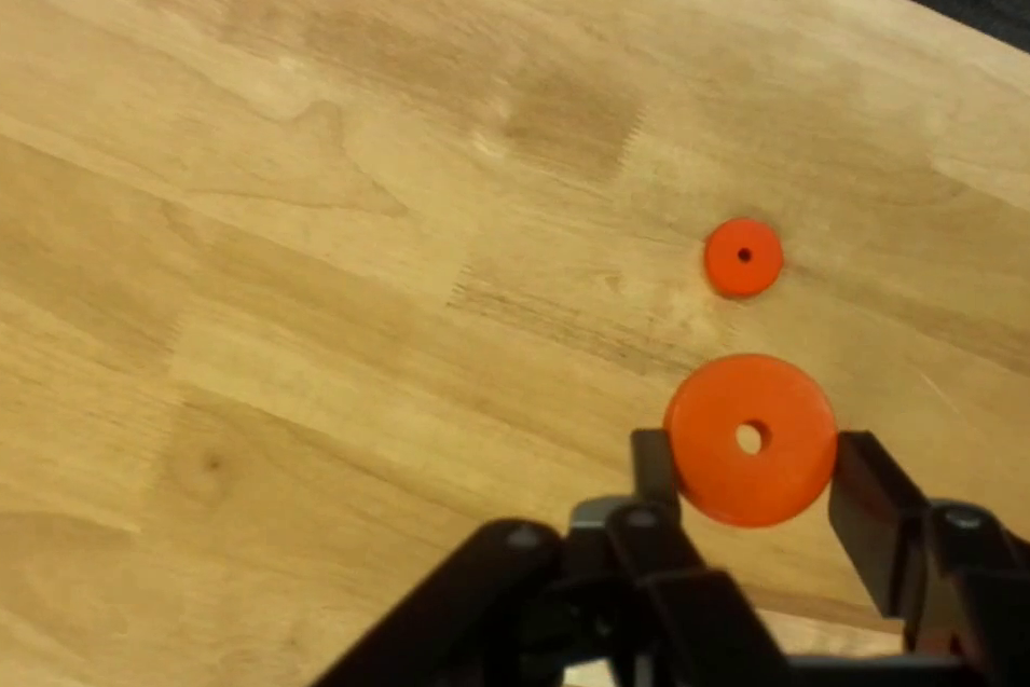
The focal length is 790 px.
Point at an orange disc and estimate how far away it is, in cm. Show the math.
Pixel: (751, 489)
Edge pixels: (732, 356), (776, 523)
Apparent span = √((776 - 732)² + (523 - 356)²) = 173 px
Physical span ≈ 3.5 cm
Depth = focal length × physical span / apparent span = 790 × 3.5 / 173 = 16.0 cm
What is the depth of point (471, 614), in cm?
10.1
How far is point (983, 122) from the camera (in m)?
0.391
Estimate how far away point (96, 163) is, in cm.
36.3
